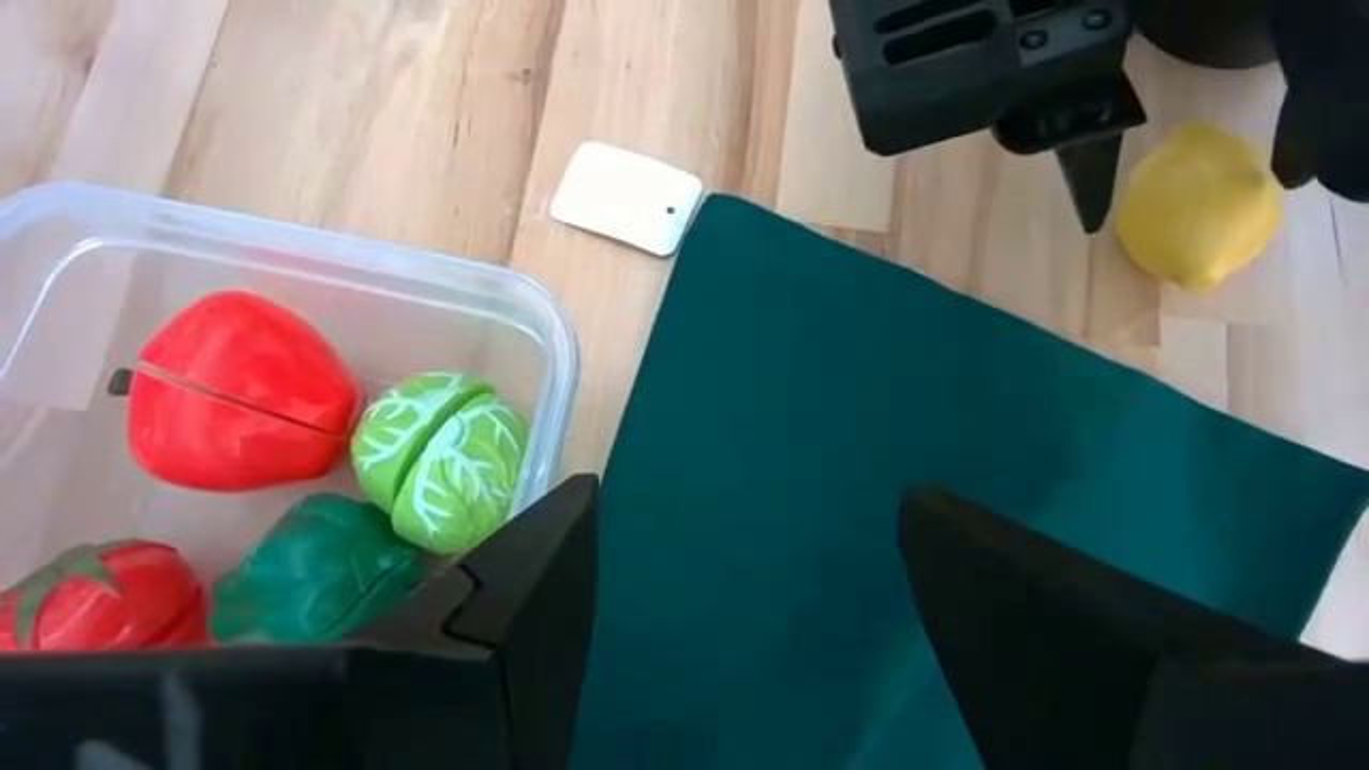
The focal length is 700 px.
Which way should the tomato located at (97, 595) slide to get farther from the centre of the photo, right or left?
Left.
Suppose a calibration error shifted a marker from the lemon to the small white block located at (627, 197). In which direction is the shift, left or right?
Left.
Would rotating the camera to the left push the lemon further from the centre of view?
Yes.
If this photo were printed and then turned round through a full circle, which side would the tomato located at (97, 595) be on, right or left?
Left.
